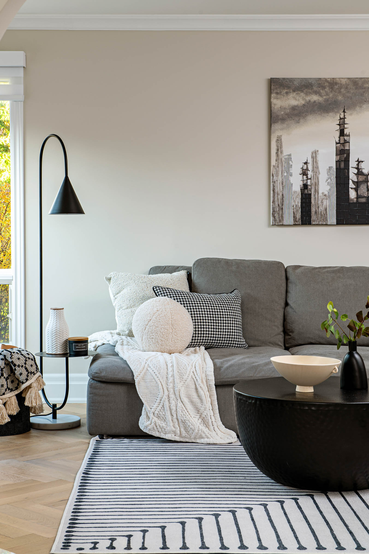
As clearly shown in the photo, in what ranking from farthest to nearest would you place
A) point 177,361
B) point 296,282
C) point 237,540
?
point 296,282
point 177,361
point 237,540

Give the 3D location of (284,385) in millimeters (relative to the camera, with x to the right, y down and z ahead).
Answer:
(416, 449, 2105)

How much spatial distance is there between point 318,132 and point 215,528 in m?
2.88

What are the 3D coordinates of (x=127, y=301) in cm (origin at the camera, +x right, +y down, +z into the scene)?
(-36, 16, 319)

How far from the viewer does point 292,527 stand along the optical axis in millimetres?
1655

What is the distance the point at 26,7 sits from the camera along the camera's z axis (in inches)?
137

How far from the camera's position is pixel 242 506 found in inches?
71.6

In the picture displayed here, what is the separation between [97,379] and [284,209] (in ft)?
6.14

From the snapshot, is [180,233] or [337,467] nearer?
[337,467]

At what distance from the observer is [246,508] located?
180 cm

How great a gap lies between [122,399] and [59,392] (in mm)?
1142

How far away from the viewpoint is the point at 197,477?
83.0 inches

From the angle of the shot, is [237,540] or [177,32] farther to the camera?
[177,32]

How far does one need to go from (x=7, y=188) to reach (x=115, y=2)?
149 centimetres

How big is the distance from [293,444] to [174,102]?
8.74ft

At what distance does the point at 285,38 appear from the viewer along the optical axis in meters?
3.67

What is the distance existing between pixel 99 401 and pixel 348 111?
8.74 ft

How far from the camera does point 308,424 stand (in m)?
1.80

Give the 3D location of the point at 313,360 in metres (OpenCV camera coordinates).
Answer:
(0.51, 0.33, 2.02)

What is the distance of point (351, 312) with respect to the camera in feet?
10.6

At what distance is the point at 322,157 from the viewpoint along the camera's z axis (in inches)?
145

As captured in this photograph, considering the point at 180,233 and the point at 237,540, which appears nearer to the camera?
the point at 237,540

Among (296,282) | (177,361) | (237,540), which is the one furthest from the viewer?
(296,282)
